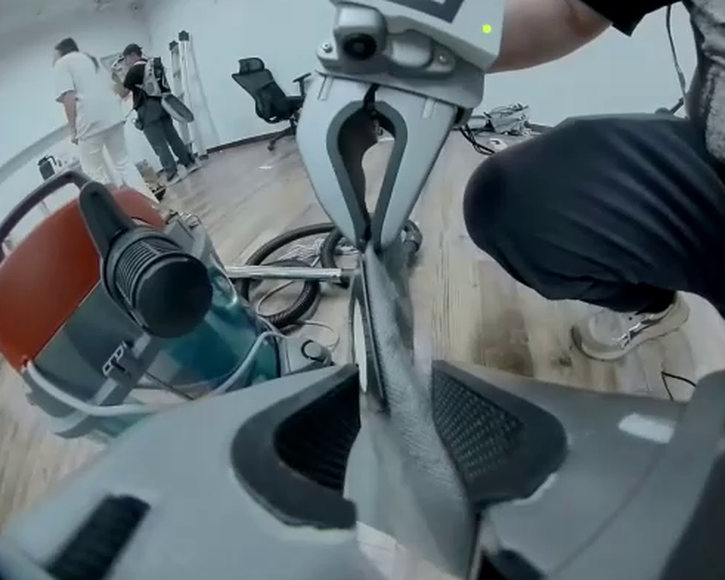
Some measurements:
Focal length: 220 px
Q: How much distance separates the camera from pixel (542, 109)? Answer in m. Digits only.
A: 1.297
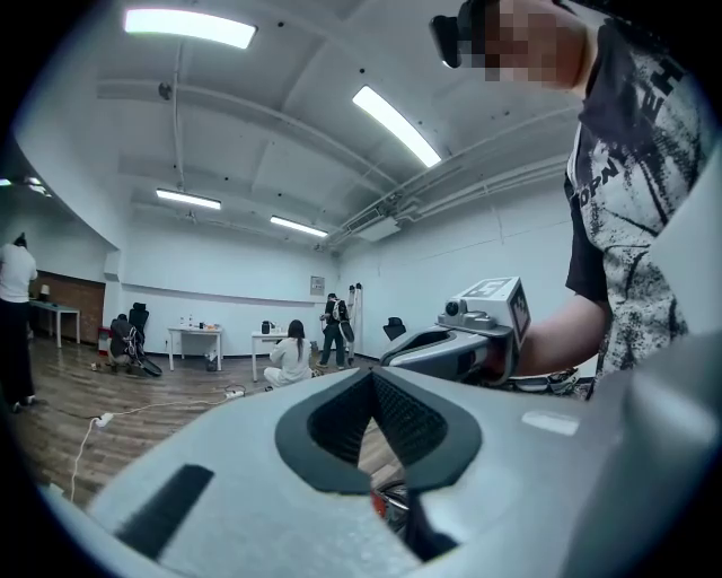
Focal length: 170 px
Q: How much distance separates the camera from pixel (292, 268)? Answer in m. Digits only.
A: 4.421
